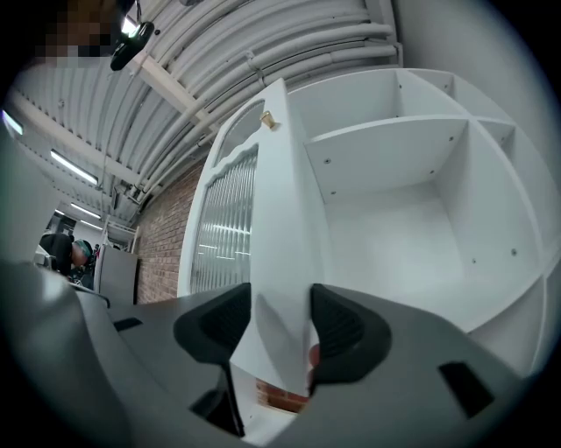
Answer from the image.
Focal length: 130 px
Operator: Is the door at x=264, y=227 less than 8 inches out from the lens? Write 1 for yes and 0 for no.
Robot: 1
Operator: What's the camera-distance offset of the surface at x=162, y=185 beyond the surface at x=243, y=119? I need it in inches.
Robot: 48.3 inches
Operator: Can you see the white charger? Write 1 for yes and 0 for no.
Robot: 0
